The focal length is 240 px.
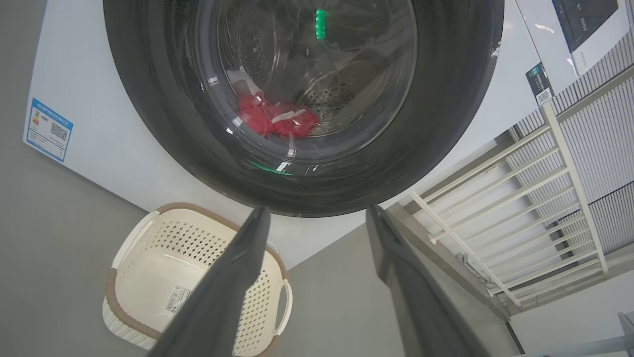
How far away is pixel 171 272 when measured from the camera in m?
0.475

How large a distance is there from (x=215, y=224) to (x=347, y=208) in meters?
0.266

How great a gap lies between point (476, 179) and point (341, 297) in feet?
4.277

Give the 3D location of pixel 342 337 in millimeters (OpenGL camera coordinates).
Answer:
(72, -486, -706)

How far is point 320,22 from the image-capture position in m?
0.359

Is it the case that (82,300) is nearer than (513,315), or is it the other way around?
(82,300)

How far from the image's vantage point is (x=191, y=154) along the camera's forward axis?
368mm

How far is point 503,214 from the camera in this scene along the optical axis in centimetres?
163.4

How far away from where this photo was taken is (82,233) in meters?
0.408

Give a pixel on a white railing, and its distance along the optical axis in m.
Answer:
(496, 198), 1.583 m

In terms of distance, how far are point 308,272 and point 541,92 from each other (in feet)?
2.339

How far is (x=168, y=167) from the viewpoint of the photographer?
42.6 cm

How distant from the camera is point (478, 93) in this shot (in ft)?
0.966

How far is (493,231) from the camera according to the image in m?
1.726

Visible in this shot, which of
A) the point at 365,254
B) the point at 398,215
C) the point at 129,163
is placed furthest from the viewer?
the point at 398,215

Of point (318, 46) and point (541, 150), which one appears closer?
point (318, 46)

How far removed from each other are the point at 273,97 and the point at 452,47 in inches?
11.54

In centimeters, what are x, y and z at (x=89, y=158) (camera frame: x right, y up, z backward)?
(-41.2, 2.9, -41.7)
